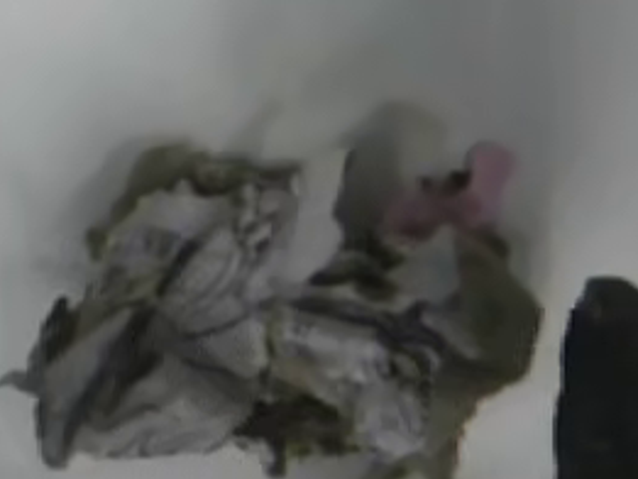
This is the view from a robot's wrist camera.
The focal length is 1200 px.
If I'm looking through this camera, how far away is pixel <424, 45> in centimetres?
12.4 cm
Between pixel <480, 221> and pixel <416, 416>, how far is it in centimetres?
2.2 cm
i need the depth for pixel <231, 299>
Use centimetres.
12.8 cm
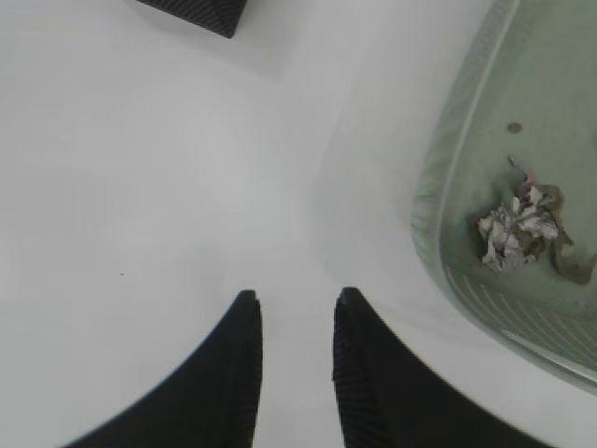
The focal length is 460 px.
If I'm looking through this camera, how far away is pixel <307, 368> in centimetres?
24.5 cm
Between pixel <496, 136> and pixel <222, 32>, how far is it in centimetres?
15.1 cm
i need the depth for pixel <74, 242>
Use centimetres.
24.7 cm
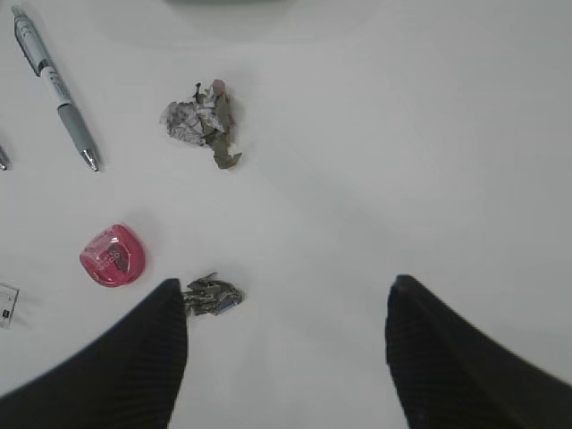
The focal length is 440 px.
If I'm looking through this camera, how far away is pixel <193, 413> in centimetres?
31.1 cm
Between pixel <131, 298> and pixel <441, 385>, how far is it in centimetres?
28.2 cm
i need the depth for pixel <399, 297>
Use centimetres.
10.4 cm
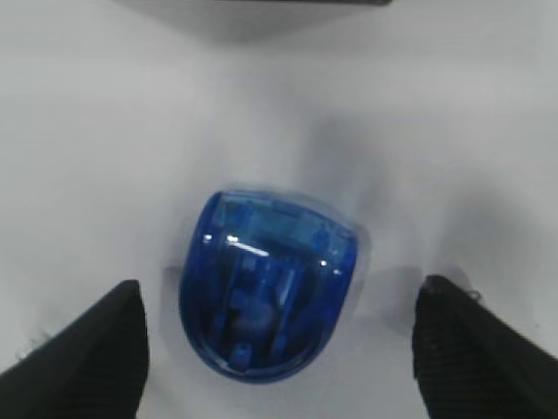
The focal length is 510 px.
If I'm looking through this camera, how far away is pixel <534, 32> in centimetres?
10.9 cm
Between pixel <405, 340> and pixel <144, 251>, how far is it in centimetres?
6.9 cm
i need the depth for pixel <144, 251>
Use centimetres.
13.0 cm
